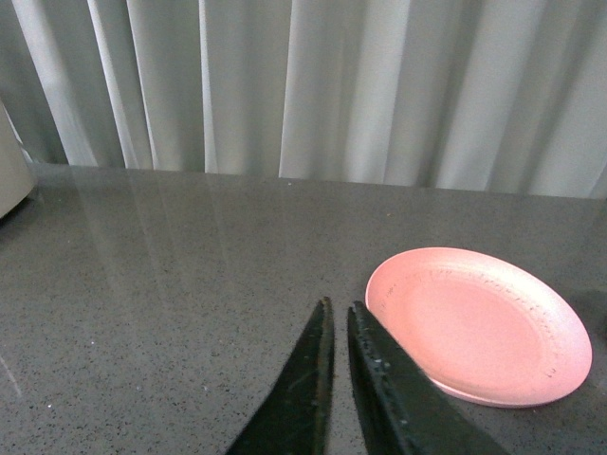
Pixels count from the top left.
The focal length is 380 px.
| the spot at column 218, row 274 observed depth | 49.4cm |
| lens-to-spot at column 600, row 260 distance | 52.6cm |
| the spot at column 244, row 189 range from camera | 71.6cm |
| the spot at column 564, row 87 camera range | 61.1cm |
| the spot at column 405, row 254 distance from lens | 48.4cm |
| the spot at column 530, row 160 range from camera | 68.4cm |
| 3D dist the spot at column 457, row 325 to the spot at column 405, row 254 | 11.0cm |
| the spot at column 218, row 274 to the spot at column 244, row 189 straight line | 26.1cm |
